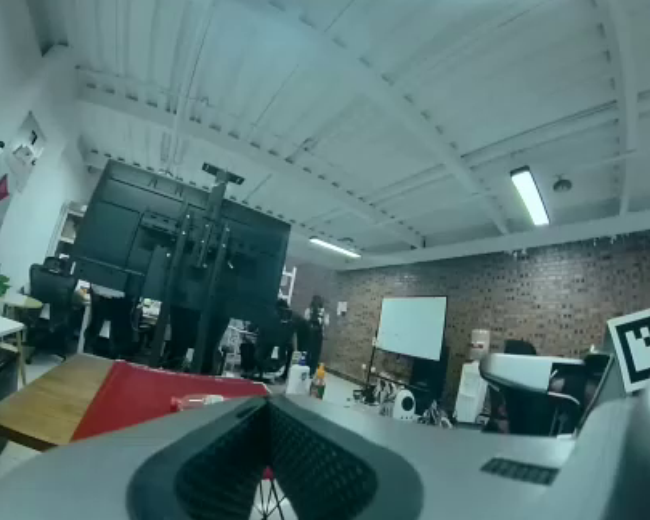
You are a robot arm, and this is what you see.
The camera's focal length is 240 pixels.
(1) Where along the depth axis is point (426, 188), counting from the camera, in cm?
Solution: ~339.7cm.
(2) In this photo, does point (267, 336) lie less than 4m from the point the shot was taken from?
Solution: Yep.
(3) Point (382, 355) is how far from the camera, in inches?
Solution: ~170.1in.
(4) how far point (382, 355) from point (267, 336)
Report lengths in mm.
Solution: ~2289mm.
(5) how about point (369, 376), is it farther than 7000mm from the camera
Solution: Nope.
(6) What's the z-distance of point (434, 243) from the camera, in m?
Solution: ~4.839m.
